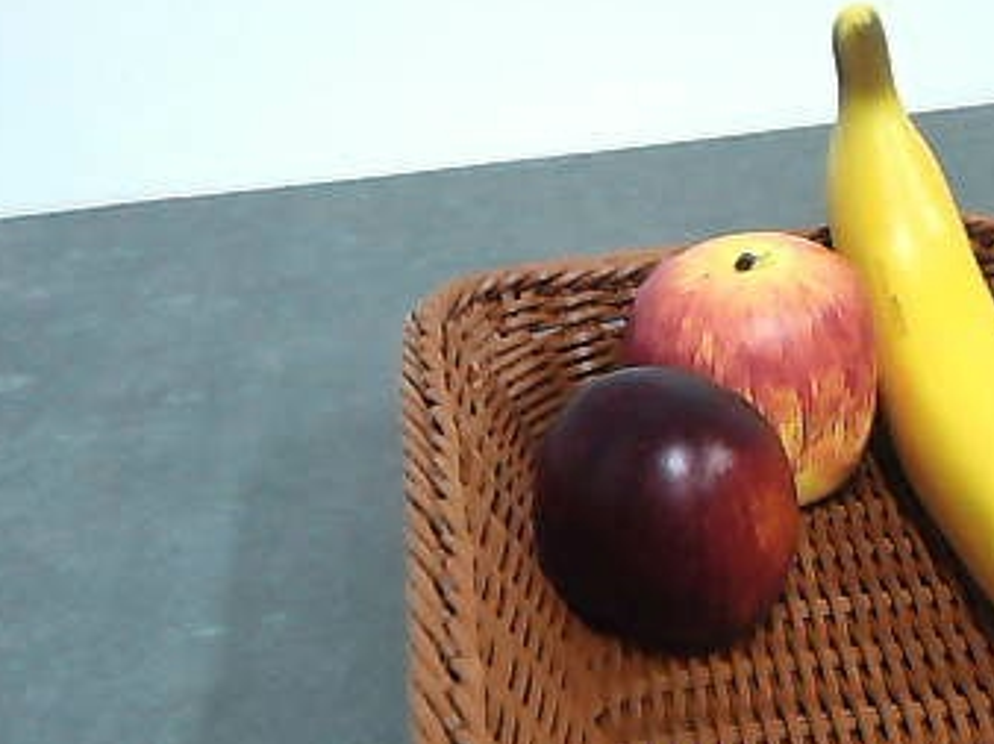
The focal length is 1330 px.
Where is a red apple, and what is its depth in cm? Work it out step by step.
Location: (763, 310)
Edge pixels: (671, 255), (872, 419)
Apparent size = √((872 - 671)² + (419 - 255)²) = 259 px
Real size ≈ 7.0 cm
Distance = focal length × real size / apparent size = 1330 × 7.0 / 259 = 35.9 cm
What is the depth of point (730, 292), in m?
0.344
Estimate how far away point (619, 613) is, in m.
0.317
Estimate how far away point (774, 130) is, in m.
0.703
